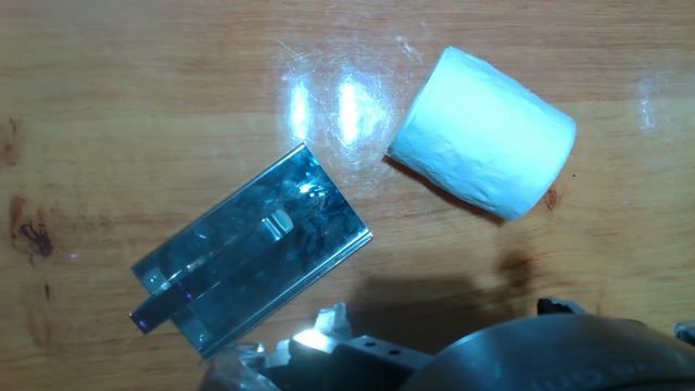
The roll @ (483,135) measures 111mm across.
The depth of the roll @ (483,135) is 339mm.
